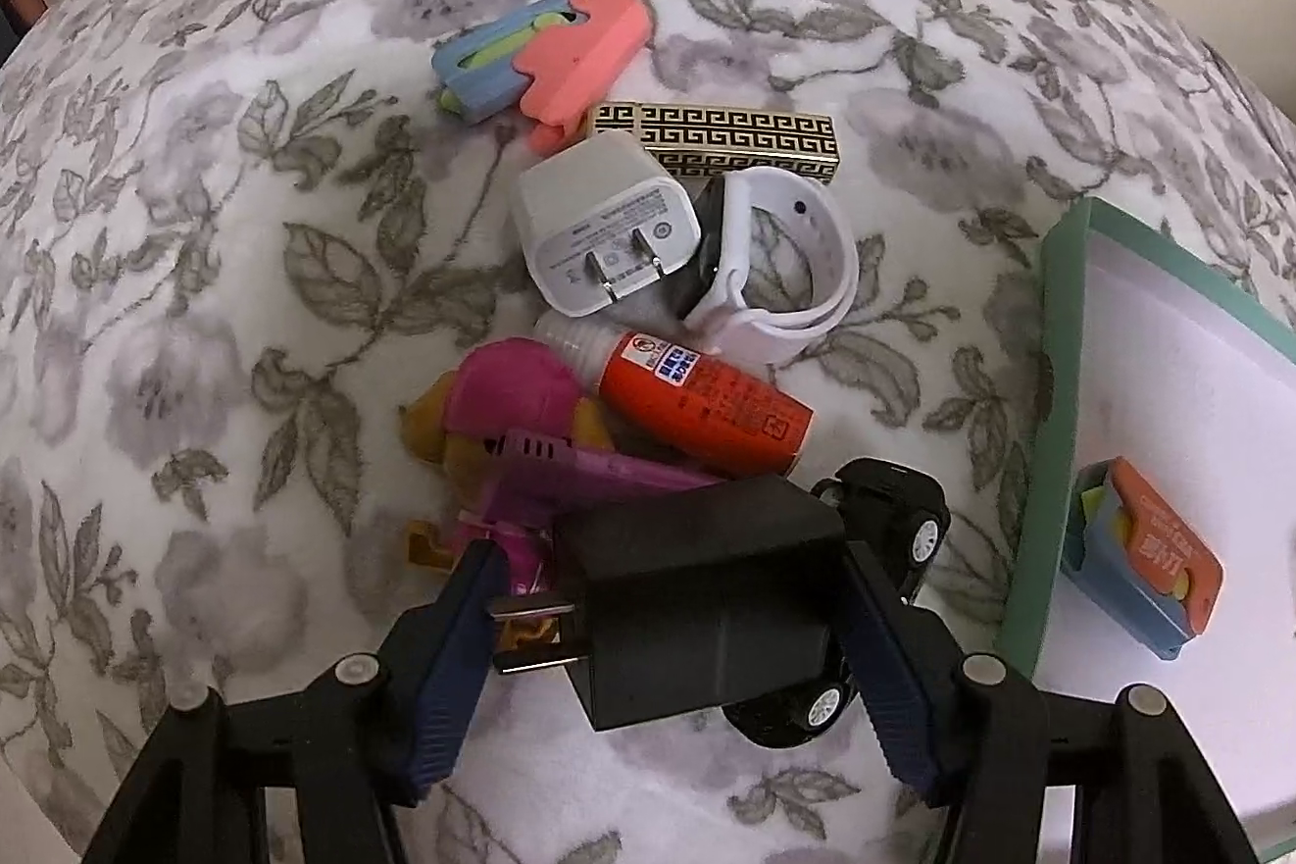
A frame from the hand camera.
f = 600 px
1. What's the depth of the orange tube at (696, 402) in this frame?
I'd estimate 14.4 centimetres.
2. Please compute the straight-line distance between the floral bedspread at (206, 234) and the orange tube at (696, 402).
Close to 19.4 centimetres.
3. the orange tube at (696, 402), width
Around 2.3 centimetres, I'd say.
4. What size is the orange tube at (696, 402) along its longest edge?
Looks like 7.4 centimetres.
